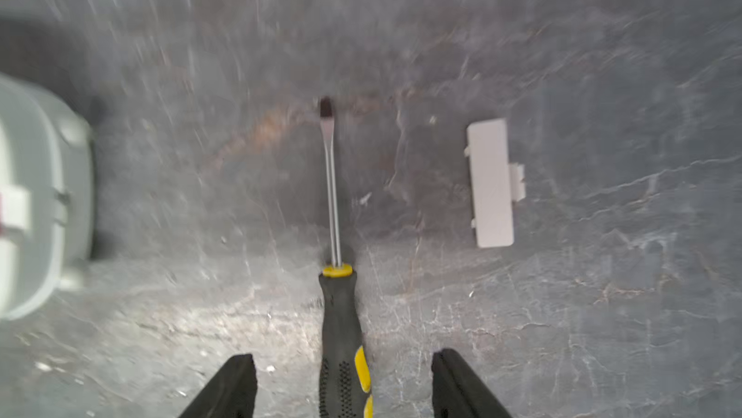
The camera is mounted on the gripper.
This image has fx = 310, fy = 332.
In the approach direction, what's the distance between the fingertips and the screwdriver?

0.029 m

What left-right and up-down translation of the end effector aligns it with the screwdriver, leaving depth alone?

right 0.000 m, then down 0.041 m

